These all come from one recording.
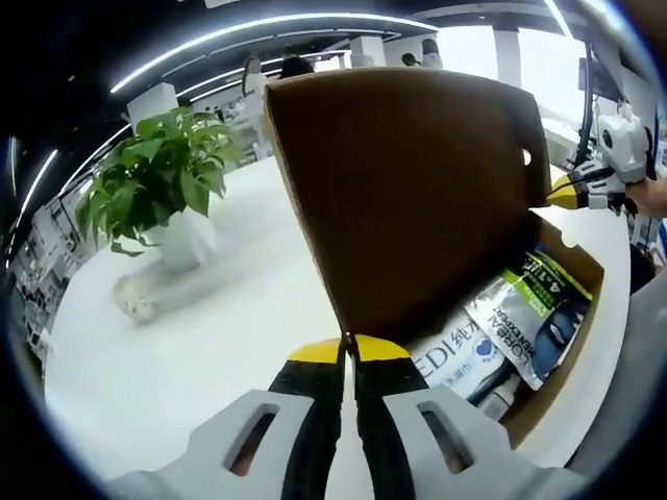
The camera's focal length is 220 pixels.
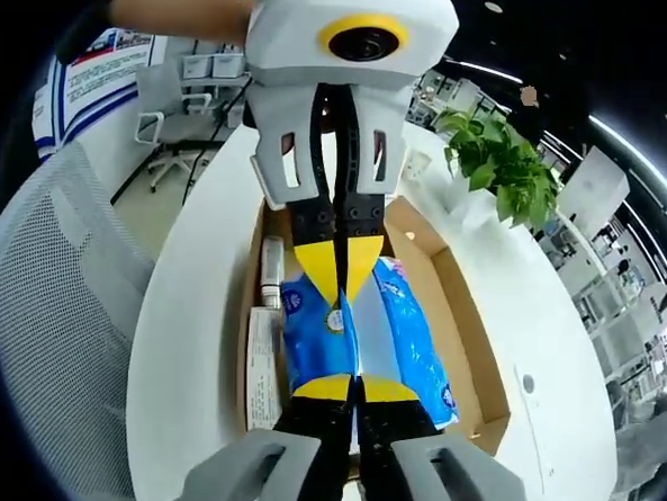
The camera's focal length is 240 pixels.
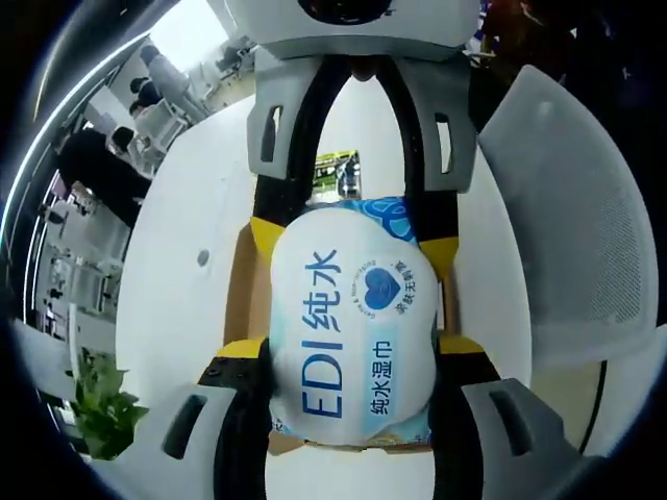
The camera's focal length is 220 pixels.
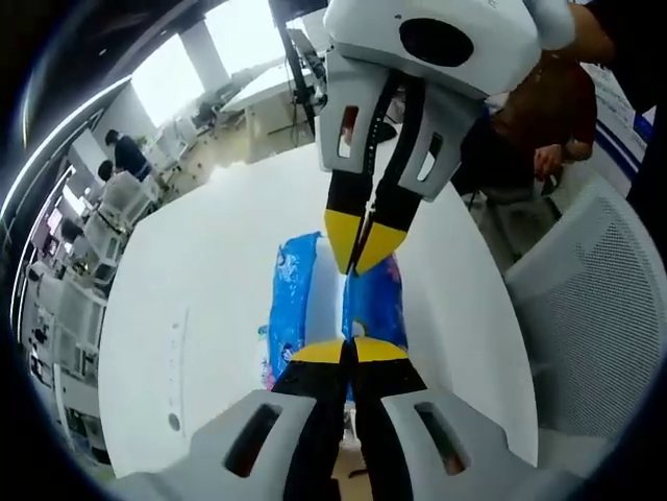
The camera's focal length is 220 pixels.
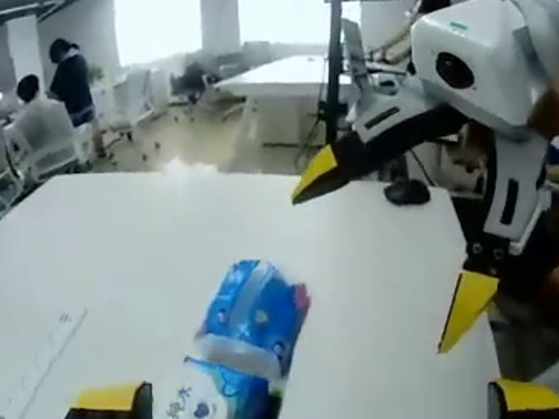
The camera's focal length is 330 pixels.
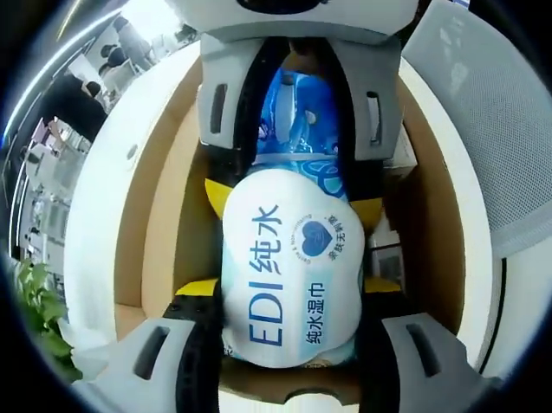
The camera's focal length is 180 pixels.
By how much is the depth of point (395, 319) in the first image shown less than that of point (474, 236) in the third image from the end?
14.7cm
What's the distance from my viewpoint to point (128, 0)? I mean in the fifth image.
409.0cm
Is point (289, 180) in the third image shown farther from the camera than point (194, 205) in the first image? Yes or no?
no
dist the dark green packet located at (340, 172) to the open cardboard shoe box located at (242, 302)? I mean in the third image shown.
28.9cm
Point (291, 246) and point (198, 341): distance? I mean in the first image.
23.1cm
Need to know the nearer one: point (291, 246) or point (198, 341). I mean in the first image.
point (198, 341)
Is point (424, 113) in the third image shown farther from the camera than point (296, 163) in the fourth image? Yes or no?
no
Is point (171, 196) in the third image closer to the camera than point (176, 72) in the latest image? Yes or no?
no
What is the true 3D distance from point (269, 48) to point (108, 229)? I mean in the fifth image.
422.4cm
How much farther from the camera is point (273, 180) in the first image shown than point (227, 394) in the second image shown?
45.5cm
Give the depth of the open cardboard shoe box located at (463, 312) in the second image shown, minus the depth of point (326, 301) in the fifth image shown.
-9.5cm
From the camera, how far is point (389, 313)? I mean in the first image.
16.0cm
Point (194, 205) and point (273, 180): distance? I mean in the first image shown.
41.9cm
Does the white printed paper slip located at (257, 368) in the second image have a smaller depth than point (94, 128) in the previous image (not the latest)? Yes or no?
yes
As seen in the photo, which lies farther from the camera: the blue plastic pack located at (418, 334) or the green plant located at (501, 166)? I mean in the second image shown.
the green plant
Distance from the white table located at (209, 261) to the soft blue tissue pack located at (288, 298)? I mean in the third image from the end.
37.3cm
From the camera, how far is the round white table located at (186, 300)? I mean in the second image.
24.6cm
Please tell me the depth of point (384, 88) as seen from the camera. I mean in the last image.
5.7cm
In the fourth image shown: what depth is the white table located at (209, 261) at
41.5cm
